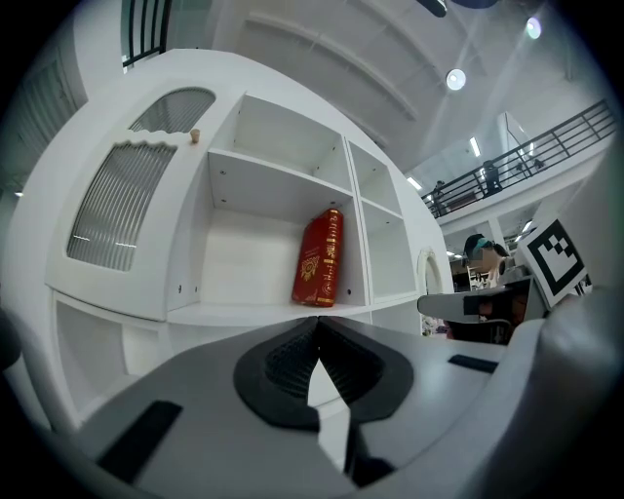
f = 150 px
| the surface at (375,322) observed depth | 61 centimeters |
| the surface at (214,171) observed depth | 29 centimeters |
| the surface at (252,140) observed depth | 49 centimeters |
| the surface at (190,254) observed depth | 26 centimeters |
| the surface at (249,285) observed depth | 43 centimeters |
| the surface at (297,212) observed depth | 50 centimeters |
